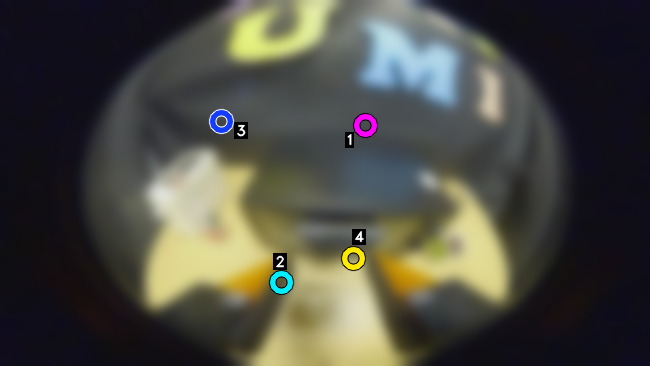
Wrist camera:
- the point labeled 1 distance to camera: 476 mm
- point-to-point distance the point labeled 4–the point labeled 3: 621 mm
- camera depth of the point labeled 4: 311 mm
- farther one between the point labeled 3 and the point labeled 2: the point labeled 3
